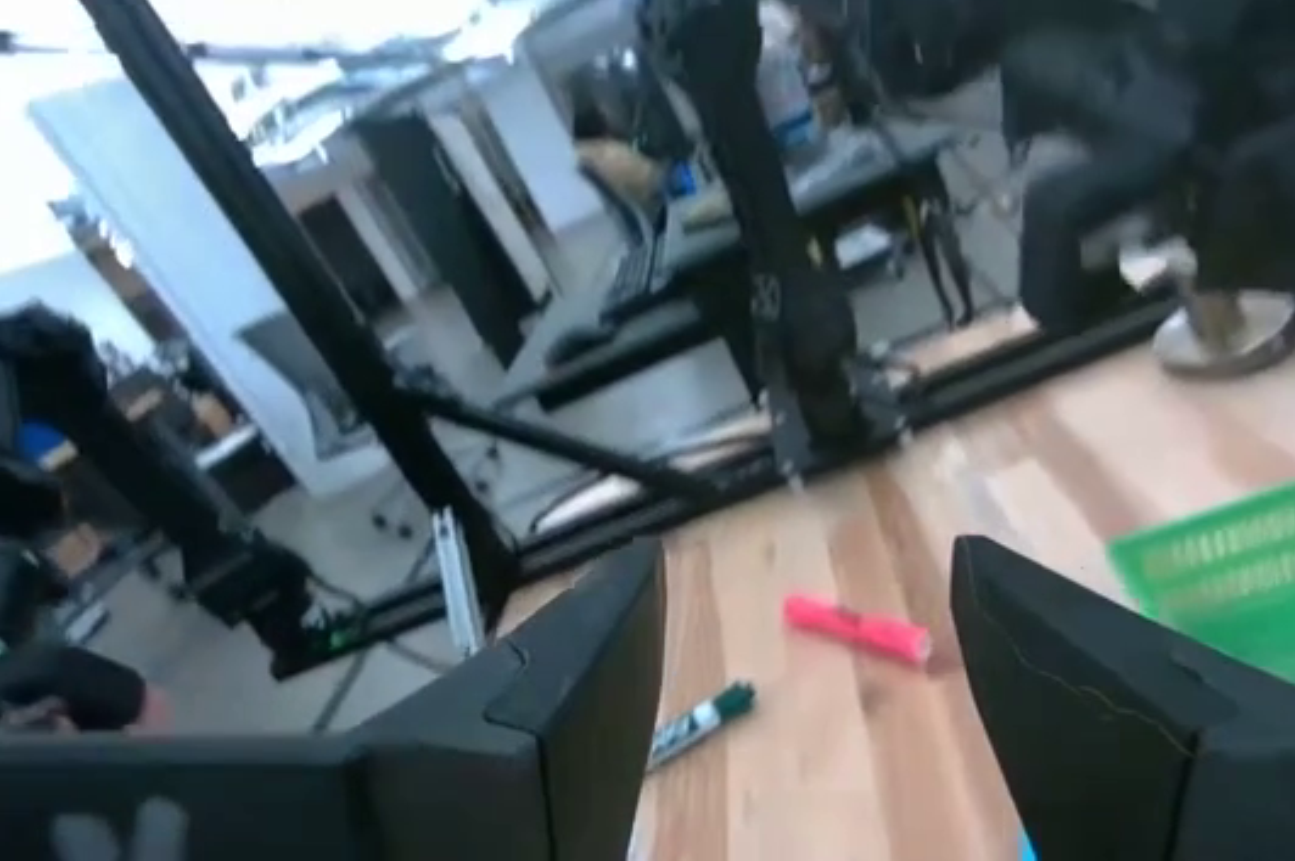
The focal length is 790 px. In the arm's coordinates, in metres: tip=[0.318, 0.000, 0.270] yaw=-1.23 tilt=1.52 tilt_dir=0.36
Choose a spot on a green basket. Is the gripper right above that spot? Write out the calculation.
Green basket: at (1284, 577)
Spot straight below the gripper: below the picture
Error right in the picture: about 0.194 m
Error up in the picture: about 0.248 m
Picture right, in the arm's axes = (cos(yaw), sin(yaw)) = (cos(-1.23), sin(-1.23)) = (0.334, -0.942)
Picture up, in the arm's axes = (-sin(yaw), cos(yaw)) = (0.942, 0.334)
Move = error right * picture right + error up * picture up = 0.194 * (0.334, -0.942) + 0.248 * (0.942, 0.334) = (0.298, -0.100) m
Goal = tip + move = (0.318, 0.000) + (0.298, -0.100) = (0.616, -0.100) m
Length of the move = sqrt(0.298^2 + (-0.100)^2) = 0.314 m
Lined up (within 0.02 m)? 0.314 >= 0.02, so no
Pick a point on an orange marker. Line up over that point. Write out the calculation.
Orange marker: at (889, 638)
Spot straight below the gripper: below the picture
Error right in the picture: about -0.011 m
Error up in the picture: about 0.303 m
Picture right, in the arm's axes = (cos(yaw), sin(yaw)) = (cos(-1.23), sin(-1.23)) = (0.334, -0.942)
Picture up, in the arm's axes = (-sin(yaw), cos(yaw)) = (0.942, 0.334)
Move = error right * picture right + error up * picture up = -0.011 * (0.334, -0.942) + 0.303 * (0.942, 0.334) = (0.282, 0.112) m
Goal = tip + move = (0.318, 0.000) + (0.282, 0.112) = (0.600, 0.112) m
Length of the move = sqrt(0.282^2 + 0.112^2) = 0.303 m
Lined up to begin with (within 0.02 m)? 0.303 >= 0.02, so no
